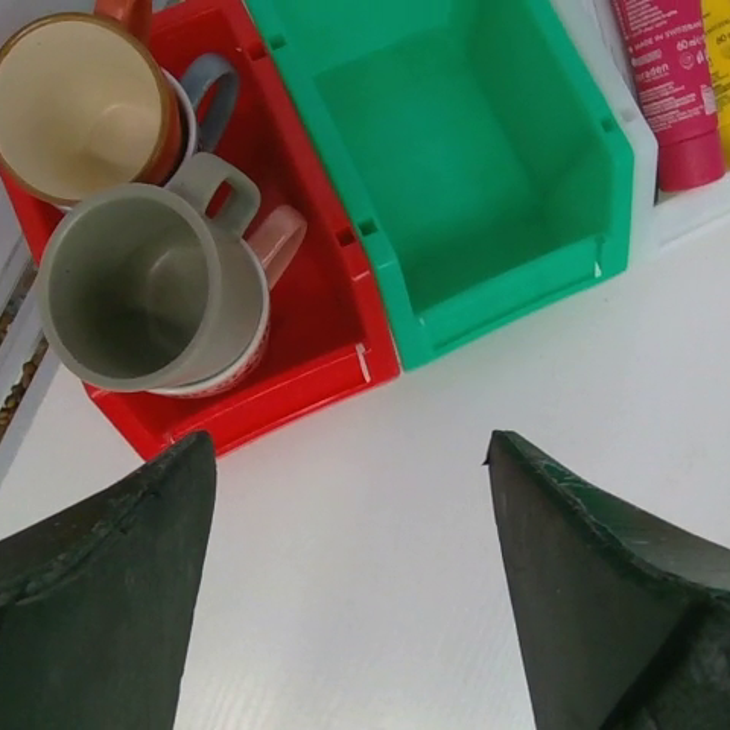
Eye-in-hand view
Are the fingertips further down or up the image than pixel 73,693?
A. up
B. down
A
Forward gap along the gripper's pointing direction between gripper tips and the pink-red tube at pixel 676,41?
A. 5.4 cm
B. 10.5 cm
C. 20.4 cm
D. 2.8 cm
C
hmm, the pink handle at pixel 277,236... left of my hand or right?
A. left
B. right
A
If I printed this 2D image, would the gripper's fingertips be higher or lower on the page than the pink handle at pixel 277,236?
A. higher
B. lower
B
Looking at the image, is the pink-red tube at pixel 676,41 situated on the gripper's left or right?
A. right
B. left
A
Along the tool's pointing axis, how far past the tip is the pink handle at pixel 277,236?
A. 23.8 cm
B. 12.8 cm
B
